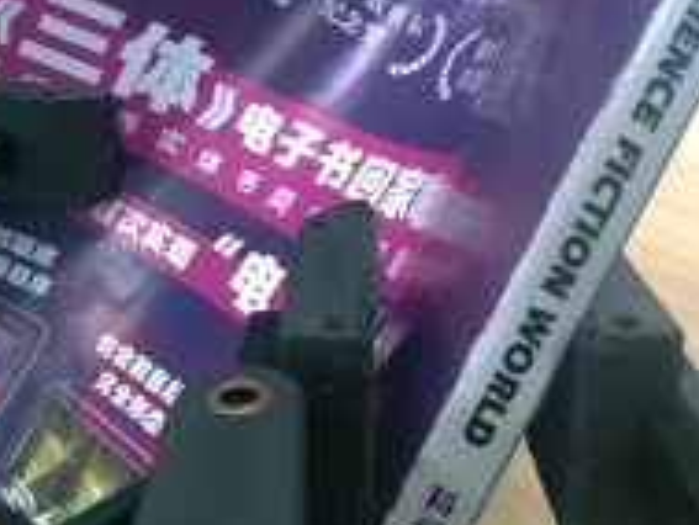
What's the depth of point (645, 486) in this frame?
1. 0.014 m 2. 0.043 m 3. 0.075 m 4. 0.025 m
3

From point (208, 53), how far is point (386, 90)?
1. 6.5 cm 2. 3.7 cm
2

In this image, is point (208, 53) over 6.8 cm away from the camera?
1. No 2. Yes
2

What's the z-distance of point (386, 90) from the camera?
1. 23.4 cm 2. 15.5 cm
2

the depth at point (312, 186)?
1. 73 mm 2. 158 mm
2

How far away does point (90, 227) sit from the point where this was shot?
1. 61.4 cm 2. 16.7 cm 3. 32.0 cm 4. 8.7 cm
2

